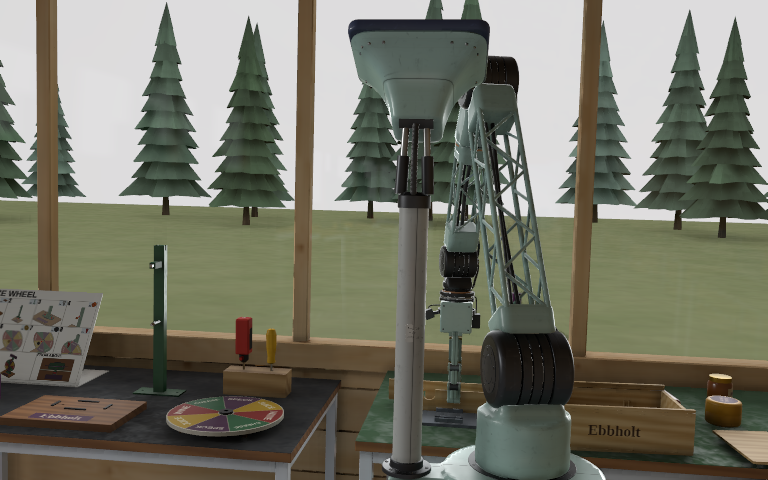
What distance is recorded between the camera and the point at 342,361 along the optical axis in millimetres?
2331

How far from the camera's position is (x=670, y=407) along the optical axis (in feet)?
5.718

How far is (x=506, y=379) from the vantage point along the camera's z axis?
4.059 feet

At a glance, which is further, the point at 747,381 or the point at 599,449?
the point at 747,381

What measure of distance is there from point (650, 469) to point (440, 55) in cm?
101.8

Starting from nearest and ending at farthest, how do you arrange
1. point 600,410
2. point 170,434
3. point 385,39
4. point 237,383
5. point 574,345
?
point 385,39 < point 600,410 < point 170,434 < point 237,383 < point 574,345

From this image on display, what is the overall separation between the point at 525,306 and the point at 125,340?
1600mm

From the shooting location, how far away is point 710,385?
2.036m

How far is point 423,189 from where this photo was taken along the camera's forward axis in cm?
125.1

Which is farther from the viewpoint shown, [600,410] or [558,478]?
[600,410]

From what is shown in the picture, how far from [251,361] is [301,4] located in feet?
3.843

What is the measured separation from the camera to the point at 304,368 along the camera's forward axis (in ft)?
7.772

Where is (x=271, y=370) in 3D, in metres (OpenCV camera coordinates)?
(-0.336, 0.390, 2.140)

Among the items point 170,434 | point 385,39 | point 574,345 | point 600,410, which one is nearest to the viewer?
point 385,39

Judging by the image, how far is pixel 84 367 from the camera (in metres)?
2.394

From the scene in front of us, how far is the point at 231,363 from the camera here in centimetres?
237.8

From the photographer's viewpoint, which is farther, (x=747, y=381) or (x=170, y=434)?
(x=747, y=381)

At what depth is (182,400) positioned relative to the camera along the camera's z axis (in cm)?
205.8

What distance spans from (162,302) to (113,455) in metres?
0.494

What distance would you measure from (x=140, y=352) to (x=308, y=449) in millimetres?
652

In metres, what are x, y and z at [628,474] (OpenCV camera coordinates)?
(0.544, 0.521, 1.593)

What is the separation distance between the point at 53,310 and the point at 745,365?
216.4cm

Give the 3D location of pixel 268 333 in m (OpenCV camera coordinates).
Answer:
(-0.342, 0.277, 2.123)
